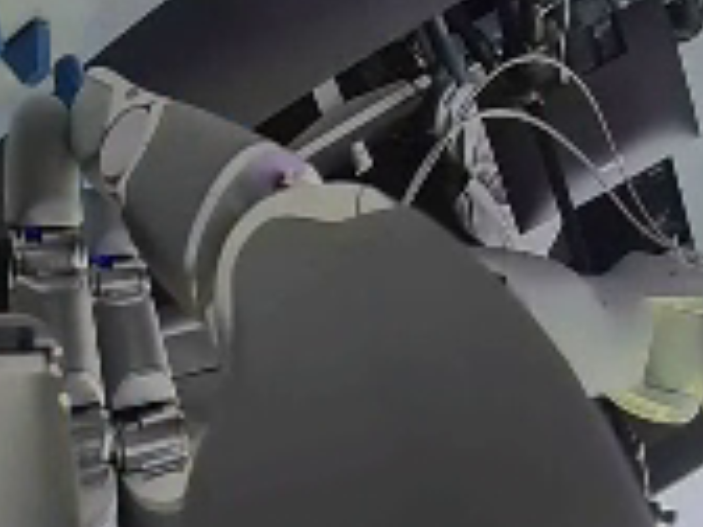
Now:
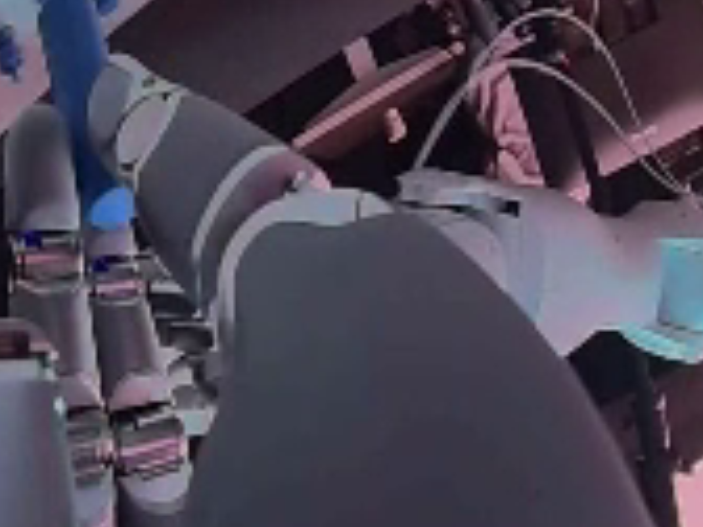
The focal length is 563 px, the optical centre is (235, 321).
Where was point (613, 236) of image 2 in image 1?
[598, 299]
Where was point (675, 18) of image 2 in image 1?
[643, 48]
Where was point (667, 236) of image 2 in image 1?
[654, 294]
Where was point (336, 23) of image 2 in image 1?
[298, 73]
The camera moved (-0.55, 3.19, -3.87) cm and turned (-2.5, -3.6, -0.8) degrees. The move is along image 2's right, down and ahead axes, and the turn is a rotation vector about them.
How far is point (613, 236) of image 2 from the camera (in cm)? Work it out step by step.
Match in image 1: (598, 299)
Lens distortion: too large to triangulate
Estimated depth ≈ 39.1 cm
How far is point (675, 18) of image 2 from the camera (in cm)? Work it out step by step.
Match in image 1: (643, 48)
Lens distortion: too large to triangulate
Estimated depth ≈ 115.9 cm
